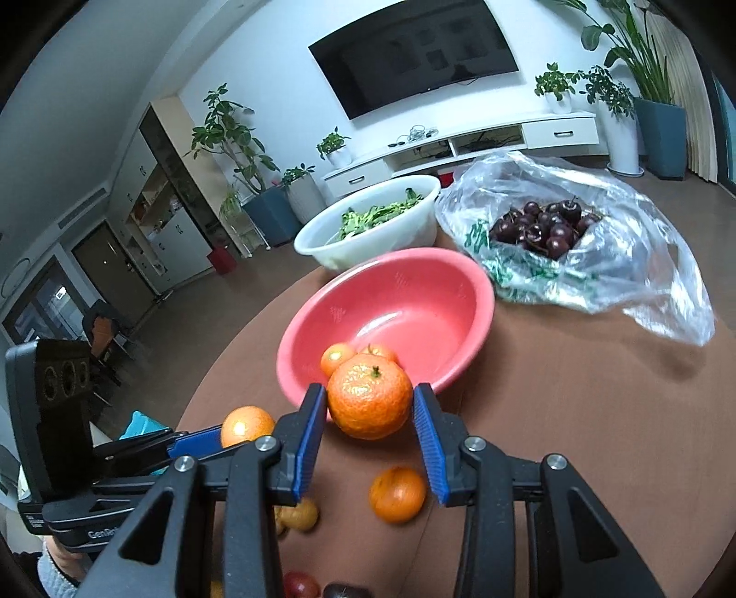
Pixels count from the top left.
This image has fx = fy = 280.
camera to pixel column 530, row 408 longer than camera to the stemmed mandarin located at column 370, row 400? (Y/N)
Y
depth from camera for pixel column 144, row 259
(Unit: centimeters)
374
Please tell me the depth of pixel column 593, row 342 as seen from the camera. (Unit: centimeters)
17
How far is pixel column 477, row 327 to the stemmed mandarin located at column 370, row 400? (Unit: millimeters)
101
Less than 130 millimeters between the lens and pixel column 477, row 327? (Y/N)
N
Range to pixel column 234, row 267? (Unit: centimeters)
288
